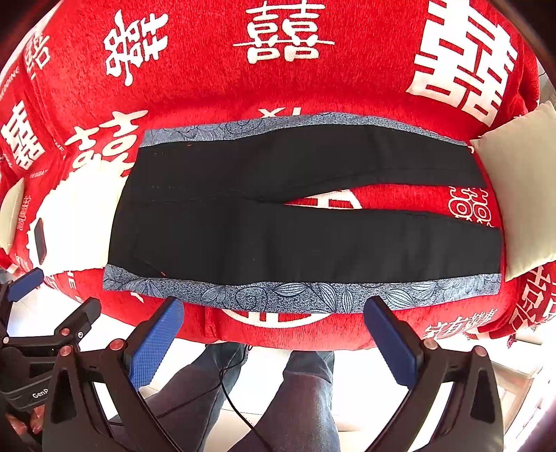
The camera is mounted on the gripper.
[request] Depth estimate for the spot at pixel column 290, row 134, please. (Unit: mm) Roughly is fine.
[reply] 379
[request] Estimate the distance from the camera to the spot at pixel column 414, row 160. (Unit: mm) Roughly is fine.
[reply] 343
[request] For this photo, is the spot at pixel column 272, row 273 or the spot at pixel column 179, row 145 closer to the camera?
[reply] spot at pixel column 272, row 273
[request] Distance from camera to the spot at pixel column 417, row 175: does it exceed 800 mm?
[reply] Nope.
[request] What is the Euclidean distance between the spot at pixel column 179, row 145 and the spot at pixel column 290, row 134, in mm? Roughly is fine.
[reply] 235
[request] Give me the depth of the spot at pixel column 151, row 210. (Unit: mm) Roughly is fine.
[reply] 352
